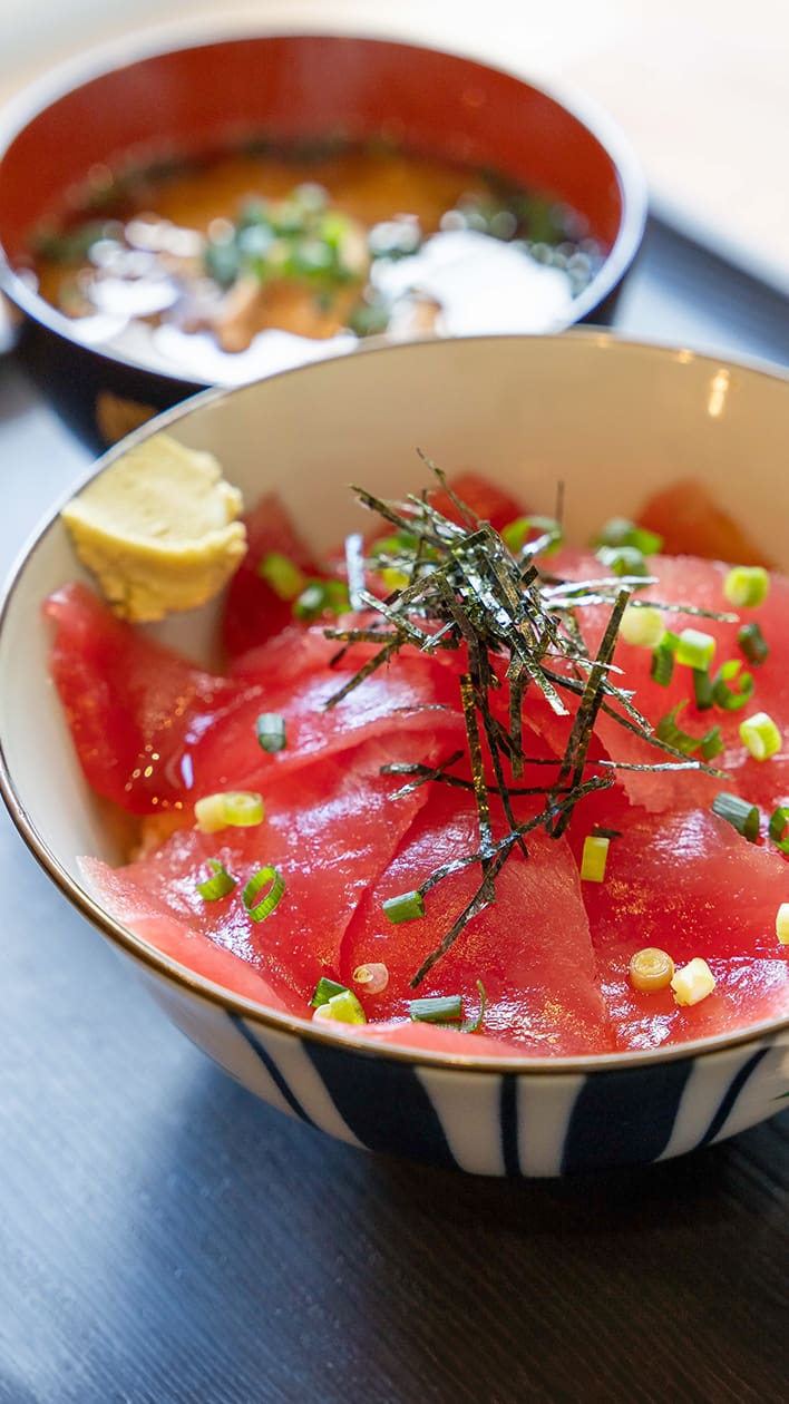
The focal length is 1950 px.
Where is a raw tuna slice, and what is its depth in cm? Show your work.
Position in the image: (215, 718)
Edge pixels: (64, 701), (459, 721)
Apparent span = √((459 - 64)² + (721 - 701)²) = 396 px
Real span ≈ 5.8 cm
Distance from the camera = focal length · real span / apparent span = 1950 · 5.8 / 396 = 28.6 cm
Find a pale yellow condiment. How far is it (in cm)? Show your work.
Position in the image: (158, 529)
Edge pixels: (124, 618), (190, 449)
Apparent span = √((190 - 124)² + (618 - 449)²) = 181 px
Real span ≈ 2.8 cm
Distance from the camera = focal length · real span / apparent span = 1950 · 2.8 / 181 = 30.2 cm
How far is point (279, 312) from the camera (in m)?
0.411
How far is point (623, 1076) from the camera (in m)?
0.223
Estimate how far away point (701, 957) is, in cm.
25.4
